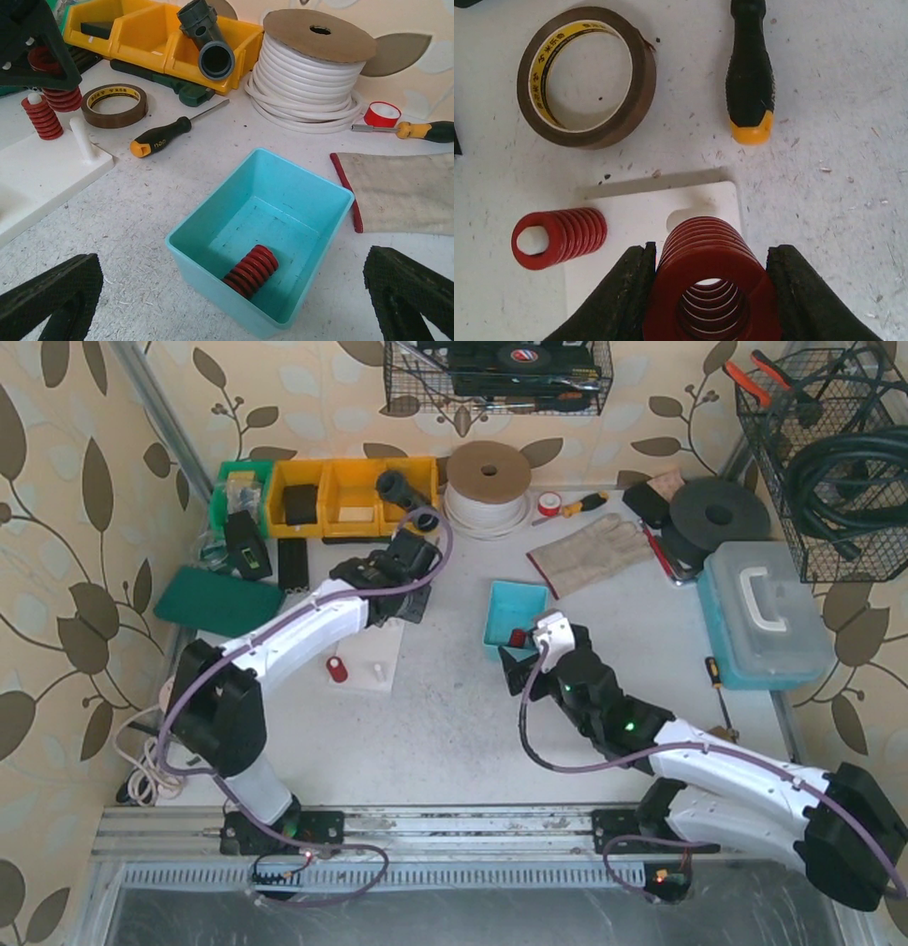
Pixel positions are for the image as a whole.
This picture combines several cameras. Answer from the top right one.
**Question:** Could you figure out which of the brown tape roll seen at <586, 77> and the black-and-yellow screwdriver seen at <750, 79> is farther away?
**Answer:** The brown tape roll.

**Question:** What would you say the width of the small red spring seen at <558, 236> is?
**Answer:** Approx. 0.028 meters.

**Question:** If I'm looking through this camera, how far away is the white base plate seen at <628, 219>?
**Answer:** Approx. 0.233 meters.

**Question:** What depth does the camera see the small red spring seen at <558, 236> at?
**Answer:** Approx. 0.187 meters.

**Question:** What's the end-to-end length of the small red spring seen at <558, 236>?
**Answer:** Approx. 0.058 meters.

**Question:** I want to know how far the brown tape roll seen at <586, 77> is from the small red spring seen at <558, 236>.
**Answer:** Approx. 0.127 meters.

